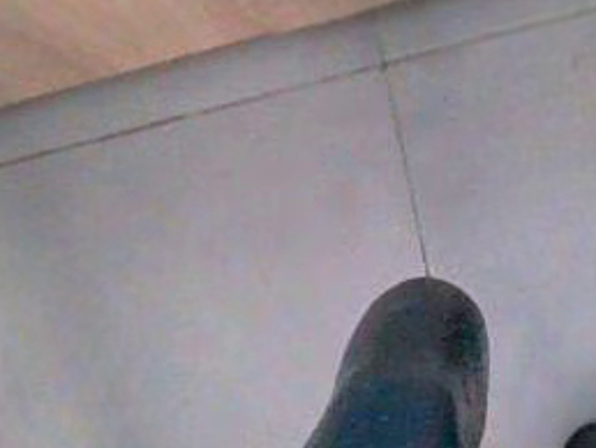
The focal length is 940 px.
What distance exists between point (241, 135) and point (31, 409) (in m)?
0.262

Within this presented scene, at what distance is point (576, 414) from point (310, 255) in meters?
0.222

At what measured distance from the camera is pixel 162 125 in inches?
28.91

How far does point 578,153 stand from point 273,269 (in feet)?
0.773

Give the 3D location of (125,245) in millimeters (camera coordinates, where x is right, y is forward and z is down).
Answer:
(-126, 733, 17)

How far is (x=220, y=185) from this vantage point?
2.347ft

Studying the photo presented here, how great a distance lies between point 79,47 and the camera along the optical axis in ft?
2.230

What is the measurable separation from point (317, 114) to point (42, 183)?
0.728 ft

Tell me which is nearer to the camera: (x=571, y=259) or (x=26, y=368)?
(x=571, y=259)

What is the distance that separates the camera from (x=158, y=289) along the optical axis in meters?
0.721

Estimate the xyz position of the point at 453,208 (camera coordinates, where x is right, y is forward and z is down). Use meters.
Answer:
(0.111, 0.660, -0.011)

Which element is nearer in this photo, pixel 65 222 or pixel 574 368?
pixel 574 368

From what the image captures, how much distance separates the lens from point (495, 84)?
2.166ft

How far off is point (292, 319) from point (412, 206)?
12.0 centimetres

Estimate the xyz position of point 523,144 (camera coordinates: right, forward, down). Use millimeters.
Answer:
(159, 649, -57)

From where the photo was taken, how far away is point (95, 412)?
72.4cm

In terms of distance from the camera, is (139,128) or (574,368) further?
(139,128)

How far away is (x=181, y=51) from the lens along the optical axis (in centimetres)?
71.4

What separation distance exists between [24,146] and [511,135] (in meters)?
0.375

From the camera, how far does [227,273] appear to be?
0.706 metres

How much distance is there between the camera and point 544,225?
0.638 meters
